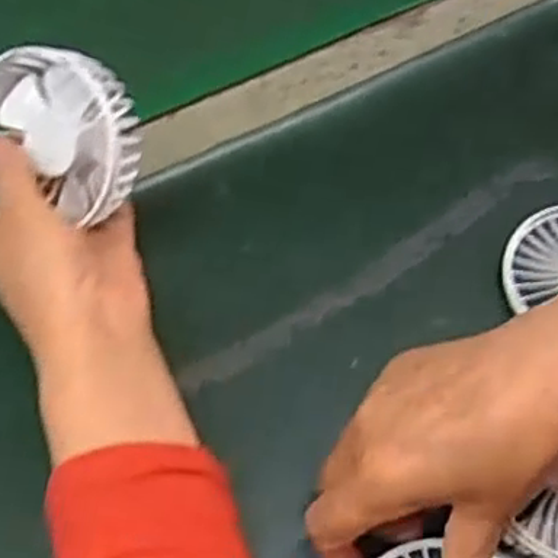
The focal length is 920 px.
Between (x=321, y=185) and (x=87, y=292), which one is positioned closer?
(x=87, y=292)

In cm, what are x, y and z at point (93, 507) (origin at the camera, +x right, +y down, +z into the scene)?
(-7.1, 8.8, 36.4)

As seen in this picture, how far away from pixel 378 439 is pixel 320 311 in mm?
121

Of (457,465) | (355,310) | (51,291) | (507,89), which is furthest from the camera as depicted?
(507,89)

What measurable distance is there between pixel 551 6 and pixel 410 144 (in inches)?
5.24

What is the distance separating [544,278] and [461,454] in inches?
6.22

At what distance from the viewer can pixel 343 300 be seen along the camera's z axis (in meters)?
0.487

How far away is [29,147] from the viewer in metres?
0.444

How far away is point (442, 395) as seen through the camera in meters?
0.365

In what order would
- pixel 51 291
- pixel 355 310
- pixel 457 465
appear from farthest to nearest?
pixel 355 310, pixel 51 291, pixel 457 465

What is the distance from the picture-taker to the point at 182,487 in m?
0.380

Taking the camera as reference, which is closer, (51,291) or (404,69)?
(51,291)

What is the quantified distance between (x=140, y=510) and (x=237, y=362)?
114 millimetres

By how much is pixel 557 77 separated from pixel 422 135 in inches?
3.89

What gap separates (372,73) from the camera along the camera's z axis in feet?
1.789

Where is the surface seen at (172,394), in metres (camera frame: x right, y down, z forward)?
(-0.046, 0.050, 0.407)

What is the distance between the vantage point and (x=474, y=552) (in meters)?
0.378

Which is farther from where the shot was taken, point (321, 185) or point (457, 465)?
point (321, 185)

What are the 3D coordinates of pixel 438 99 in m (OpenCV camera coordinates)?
(0.092, -0.104, 0.523)

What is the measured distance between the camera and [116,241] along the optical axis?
1.502ft

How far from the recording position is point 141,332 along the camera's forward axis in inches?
16.18

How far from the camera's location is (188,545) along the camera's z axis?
1.205ft

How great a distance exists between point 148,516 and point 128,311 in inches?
3.59
